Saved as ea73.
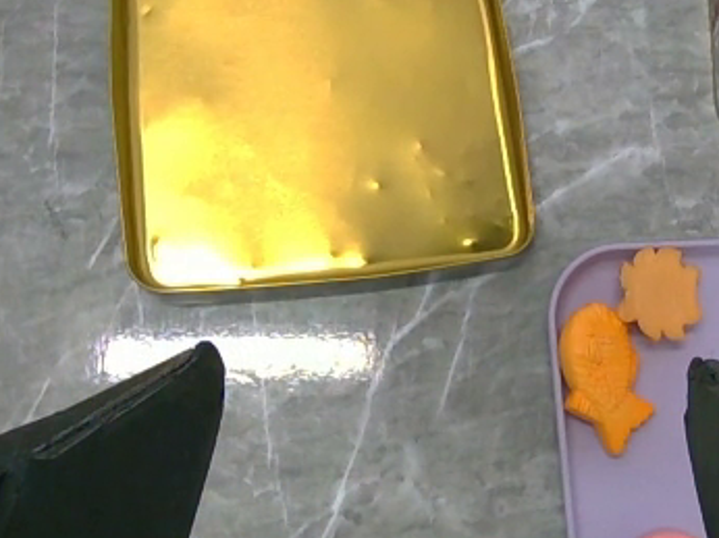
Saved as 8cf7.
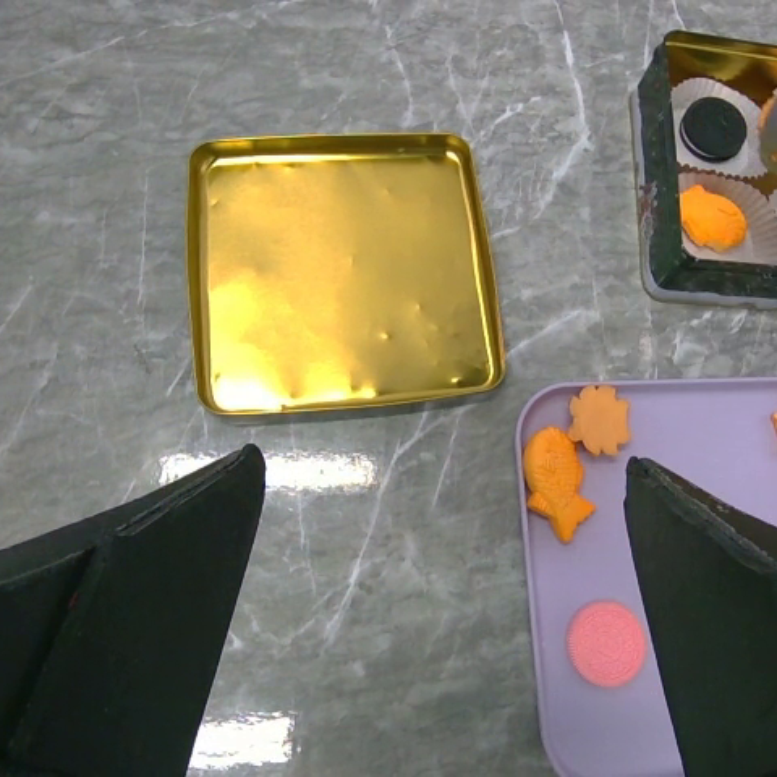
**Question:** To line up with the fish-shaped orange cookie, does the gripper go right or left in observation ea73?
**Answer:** Right.

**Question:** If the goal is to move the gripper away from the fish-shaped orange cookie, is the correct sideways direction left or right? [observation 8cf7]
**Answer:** Left.

